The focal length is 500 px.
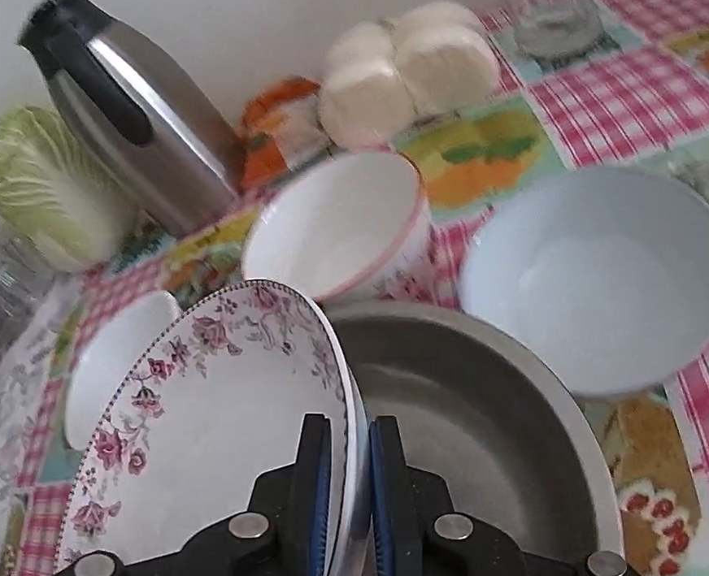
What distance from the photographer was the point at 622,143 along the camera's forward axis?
276 millimetres

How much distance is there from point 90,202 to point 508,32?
1.560 feet

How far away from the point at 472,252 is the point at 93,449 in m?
0.200

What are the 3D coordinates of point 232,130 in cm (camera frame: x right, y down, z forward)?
(-12.4, -16.1, 48.3)

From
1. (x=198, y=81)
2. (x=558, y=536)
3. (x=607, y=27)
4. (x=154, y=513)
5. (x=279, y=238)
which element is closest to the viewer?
(x=558, y=536)

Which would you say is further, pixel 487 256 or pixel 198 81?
pixel 198 81

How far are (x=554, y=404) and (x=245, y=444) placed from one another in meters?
0.114

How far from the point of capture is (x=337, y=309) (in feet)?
0.759

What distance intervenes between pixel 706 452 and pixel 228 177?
0.446 m

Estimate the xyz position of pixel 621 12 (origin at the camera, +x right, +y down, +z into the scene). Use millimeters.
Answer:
(251, -258, 367)

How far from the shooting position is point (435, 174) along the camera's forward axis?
0.344 m

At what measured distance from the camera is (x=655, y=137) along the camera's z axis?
10.39 inches

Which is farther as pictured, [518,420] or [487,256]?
[487,256]

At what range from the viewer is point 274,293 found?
0.173 meters

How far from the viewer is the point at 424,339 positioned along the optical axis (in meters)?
0.197

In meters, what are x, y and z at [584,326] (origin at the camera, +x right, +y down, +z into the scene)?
(0.100, 0.017, 0.201)

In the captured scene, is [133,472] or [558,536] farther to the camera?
[133,472]

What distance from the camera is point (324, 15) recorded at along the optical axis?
20.05 inches

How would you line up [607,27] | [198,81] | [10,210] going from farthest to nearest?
[198,81] → [10,210] → [607,27]

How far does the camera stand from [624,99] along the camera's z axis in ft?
0.966

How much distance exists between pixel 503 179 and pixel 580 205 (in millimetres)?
99

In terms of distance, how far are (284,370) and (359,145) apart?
0.264m

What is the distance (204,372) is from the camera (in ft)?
0.685
